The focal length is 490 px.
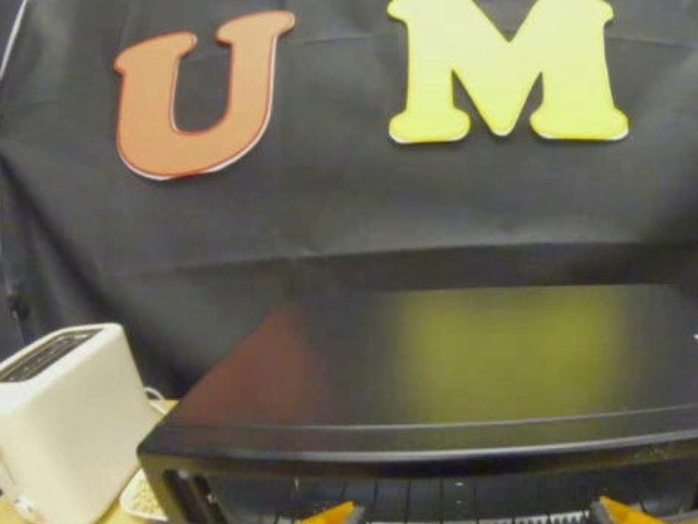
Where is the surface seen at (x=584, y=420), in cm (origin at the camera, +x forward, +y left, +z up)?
(15.7, -8.6, -6.7)

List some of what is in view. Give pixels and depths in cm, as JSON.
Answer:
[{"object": "toaster oven", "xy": [491, 419], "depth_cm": 16.9}]

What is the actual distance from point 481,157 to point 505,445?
0.544m

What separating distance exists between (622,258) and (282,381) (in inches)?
21.26

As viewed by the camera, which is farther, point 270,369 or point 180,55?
point 180,55

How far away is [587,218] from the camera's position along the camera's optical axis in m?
0.594

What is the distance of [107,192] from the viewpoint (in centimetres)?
70.8

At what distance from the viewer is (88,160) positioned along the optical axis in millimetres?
710

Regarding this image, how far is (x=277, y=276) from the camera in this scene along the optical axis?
2.213 feet

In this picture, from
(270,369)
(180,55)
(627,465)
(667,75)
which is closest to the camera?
(627,465)

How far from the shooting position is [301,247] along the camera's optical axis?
2.191 ft

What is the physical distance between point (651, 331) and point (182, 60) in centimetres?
77.1

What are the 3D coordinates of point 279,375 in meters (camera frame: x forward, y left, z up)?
(0.236, 0.036, -0.063)

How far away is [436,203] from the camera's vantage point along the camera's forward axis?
0.636 metres

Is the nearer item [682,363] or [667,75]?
[682,363]

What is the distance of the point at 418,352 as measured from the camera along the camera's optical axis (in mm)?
246

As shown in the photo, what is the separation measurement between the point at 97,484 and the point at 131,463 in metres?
0.061

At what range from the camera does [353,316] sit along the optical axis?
1.056ft
